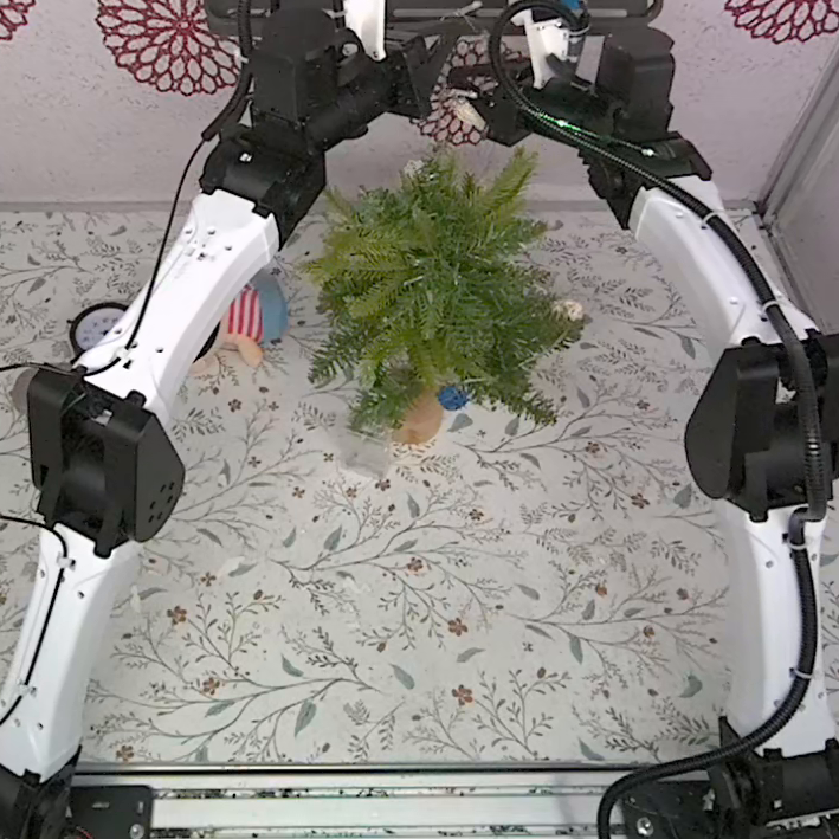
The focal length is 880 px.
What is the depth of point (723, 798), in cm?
69.0
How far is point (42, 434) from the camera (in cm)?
59.8
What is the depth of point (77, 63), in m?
1.099
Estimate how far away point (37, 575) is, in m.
0.636
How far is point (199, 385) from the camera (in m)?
1.053
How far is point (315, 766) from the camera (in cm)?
79.7
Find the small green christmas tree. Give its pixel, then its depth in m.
(432, 285), 0.764 m
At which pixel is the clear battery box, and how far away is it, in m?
(353, 451), 0.962 m
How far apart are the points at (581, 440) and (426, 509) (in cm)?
20.3
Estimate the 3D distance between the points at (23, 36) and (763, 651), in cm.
99.2
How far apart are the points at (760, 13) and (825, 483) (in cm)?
65.6
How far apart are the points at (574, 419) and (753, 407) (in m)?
0.433
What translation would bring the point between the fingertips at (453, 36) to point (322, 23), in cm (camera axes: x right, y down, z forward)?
-12.0, 3.1, -14.0
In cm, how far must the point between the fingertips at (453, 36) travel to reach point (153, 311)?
39.3
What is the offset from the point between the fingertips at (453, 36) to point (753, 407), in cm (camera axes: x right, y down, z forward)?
17.4, 31.3, -20.2
